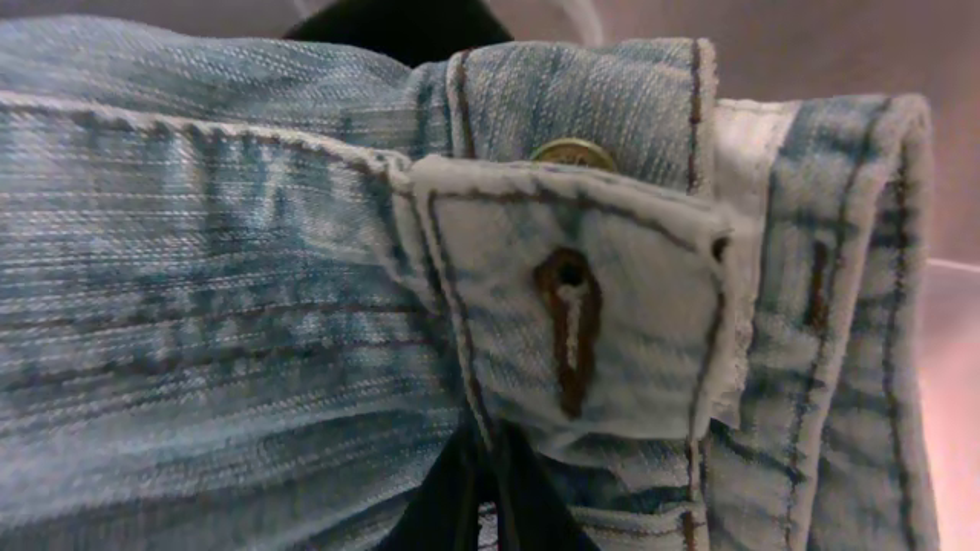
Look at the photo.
Operator: Gripper pointing at the brass button at 571,150 with under 37 mm of offset from its axis?
Robot: no
Operator: Could you estimate how far the buttonhole at 570,320 is from the fingertips of the gripper (mm)? Roughly is fine.
Robot: about 34 mm
Operator: How far from the camera would you say the brass button at 571,150 is (mm)? Roughly is fine.
Robot: about 76 mm
